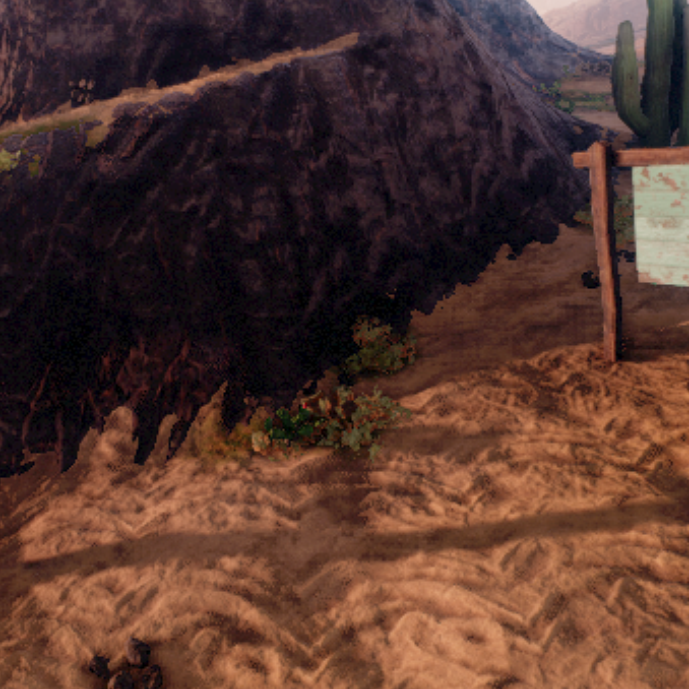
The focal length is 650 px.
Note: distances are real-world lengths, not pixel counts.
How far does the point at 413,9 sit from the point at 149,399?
8.80 m

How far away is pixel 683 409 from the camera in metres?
6.48

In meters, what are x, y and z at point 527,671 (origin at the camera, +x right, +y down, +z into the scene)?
(1.04, 1.93, 4.16)

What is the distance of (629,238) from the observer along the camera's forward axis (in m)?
10.5

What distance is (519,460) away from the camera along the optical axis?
607 centimetres

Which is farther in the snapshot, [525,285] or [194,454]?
[525,285]

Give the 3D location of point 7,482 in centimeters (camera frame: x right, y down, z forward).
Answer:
(-354, 146, 637)

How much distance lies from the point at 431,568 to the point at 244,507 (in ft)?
5.31

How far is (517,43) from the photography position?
2767cm

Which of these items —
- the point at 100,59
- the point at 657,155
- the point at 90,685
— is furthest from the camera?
the point at 100,59

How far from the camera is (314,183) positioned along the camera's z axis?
9.27 m

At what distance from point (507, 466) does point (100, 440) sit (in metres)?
4.06

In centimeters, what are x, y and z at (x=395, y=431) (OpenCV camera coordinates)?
(46, 86, 671)

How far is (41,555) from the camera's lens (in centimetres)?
540

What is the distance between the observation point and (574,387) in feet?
23.2

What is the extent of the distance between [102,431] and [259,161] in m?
4.30

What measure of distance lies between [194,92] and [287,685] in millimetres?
7903

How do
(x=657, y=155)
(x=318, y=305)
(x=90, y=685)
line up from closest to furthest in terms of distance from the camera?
(x=90, y=685) < (x=657, y=155) < (x=318, y=305)

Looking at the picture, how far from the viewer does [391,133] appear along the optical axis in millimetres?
10588

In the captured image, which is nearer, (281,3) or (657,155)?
(657,155)

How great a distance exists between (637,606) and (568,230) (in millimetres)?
8052

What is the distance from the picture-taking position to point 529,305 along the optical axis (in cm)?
881
